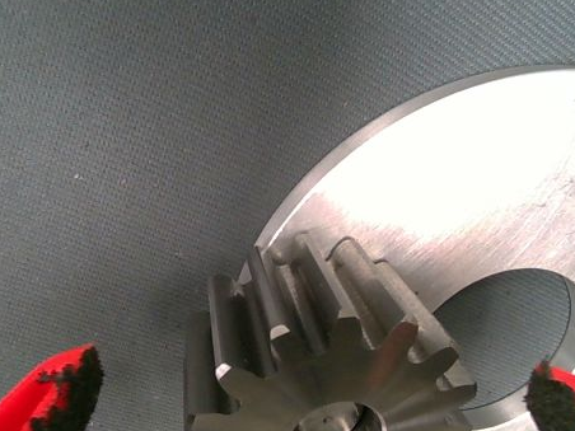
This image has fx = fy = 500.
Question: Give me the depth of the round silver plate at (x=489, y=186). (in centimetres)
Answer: About 10.0 cm

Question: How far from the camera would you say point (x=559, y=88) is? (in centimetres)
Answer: About 9.6 cm

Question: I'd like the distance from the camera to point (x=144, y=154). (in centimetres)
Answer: About 9.5 cm

